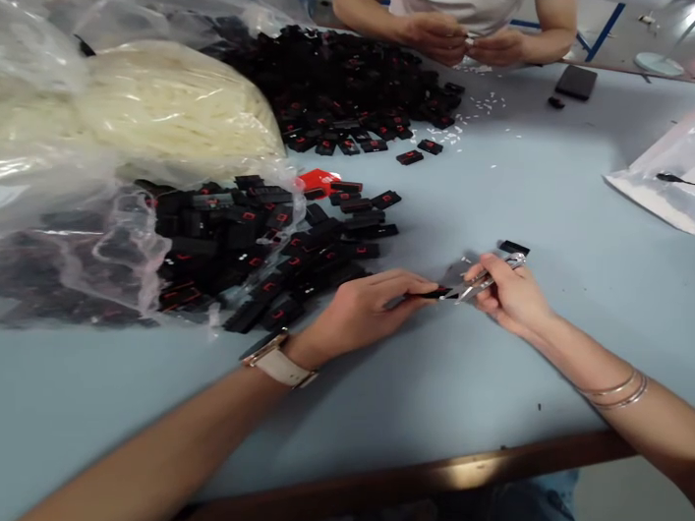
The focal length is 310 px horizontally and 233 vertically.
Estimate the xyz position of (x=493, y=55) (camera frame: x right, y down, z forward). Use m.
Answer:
(0.238, -0.496, 0.468)

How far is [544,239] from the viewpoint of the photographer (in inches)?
14.52

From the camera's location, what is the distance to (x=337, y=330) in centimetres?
29.7

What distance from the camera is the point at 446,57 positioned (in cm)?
51.9

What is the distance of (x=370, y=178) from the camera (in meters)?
0.458

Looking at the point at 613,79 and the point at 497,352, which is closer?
the point at 497,352

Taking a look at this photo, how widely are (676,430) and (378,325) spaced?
0.285 m

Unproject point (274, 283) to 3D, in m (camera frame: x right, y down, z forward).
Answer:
(-0.067, 0.028, 0.389)

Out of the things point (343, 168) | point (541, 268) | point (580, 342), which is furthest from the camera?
point (343, 168)

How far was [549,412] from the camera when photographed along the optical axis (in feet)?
0.934

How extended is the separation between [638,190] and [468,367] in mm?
443

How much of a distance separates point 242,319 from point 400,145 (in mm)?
360

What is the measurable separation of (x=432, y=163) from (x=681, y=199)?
41.3 cm

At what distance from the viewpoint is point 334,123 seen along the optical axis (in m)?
0.480

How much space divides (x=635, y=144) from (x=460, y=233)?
1.562 ft

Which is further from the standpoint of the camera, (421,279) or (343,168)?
(343,168)

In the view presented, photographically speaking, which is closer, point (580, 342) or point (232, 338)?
point (580, 342)

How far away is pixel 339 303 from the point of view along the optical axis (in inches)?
11.85

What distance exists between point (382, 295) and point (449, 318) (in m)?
0.106

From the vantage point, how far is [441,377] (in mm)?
321

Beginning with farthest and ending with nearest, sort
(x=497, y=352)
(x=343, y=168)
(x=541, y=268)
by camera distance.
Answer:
(x=343, y=168) → (x=541, y=268) → (x=497, y=352)

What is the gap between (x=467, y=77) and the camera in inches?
21.70

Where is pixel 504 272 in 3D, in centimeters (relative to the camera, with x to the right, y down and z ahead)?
(14.8, 2.1, 28.7)
